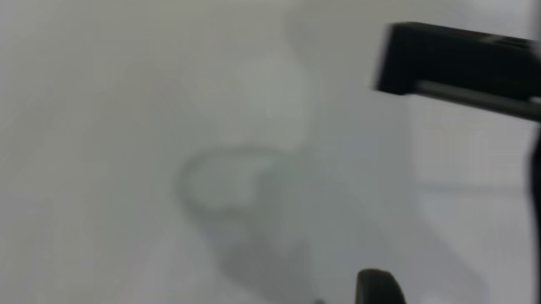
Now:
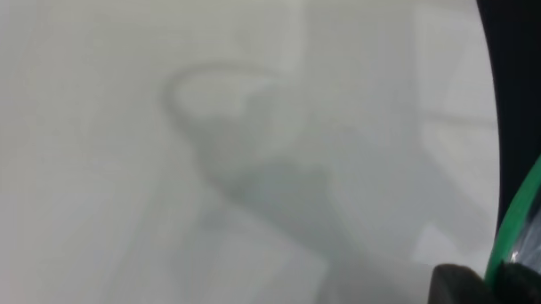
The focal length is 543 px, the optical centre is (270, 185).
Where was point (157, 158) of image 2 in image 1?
[157, 140]
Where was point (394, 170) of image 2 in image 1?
[368, 165]
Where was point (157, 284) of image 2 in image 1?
[152, 252]
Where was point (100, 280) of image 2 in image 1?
[101, 245]
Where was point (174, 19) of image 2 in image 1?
[177, 15]
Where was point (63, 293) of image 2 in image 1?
[66, 255]
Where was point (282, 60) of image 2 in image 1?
[273, 60]
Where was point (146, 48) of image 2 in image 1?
[150, 40]
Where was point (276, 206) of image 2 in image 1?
[262, 190]
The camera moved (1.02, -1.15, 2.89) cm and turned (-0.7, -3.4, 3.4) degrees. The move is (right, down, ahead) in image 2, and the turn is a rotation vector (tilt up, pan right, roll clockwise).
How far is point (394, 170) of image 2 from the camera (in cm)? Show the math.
Same point in image 1: (368, 165)
Lens distortion: small
With the camera's turn undone = (368, 165) rotated by (0.7, 3.4, -3.4) degrees = (400, 151)
Shift in y = 151 - 170 = -19 px
Pixels from centre = 151 - 185 = -34 px
Depth = (focal length × move down - pixels from centre × move ahead) / shift = (543 × (-1.15) - (-34) × 2.89) / (-19) = (-624.45 - (-98.26)) / (-19) = -526.19 / (-19) = 27.7 cm
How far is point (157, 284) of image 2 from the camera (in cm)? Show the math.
Same point in image 1: (152, 252)
Lens distortion: small
With the camera's turn undone = (152, 252) rotated by (0.7, 3.4, -3.4) degrees = (189, 250)
Shift in y = 250 - 284 = -34 px
Pixels from centre = 250 - 185 = 65 px
Depth = (focal length × move down - pixels from centre × move ahead) / shift = (543 × (-1.15) - 65 × 2.89) / (-34) = (-624.45 - 187.85) / (-34) = -812.3 / (-34) = 23.9 cm
